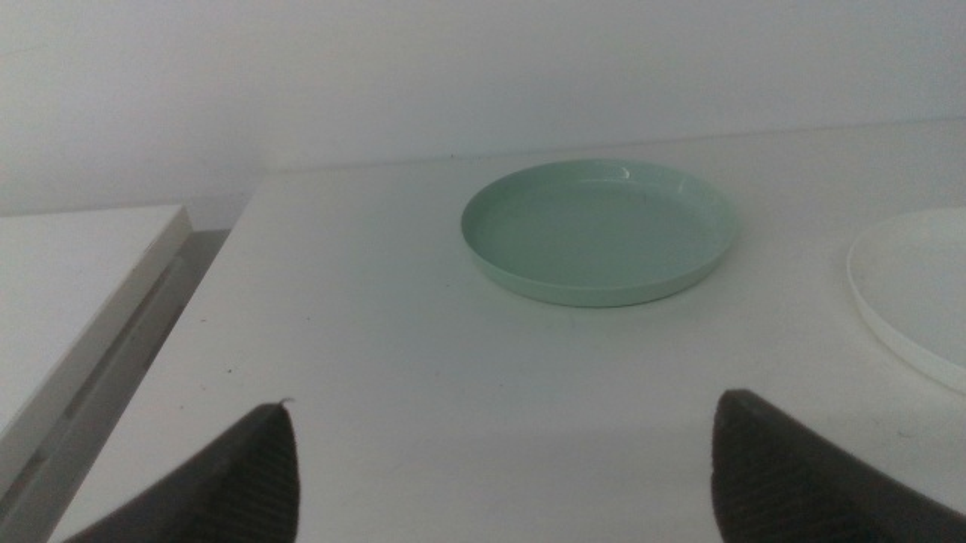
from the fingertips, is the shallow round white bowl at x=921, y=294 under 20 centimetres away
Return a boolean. False
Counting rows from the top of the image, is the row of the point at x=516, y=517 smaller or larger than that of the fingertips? Larger
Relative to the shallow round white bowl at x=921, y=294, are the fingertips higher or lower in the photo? Lower
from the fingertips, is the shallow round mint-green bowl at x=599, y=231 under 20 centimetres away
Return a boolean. False
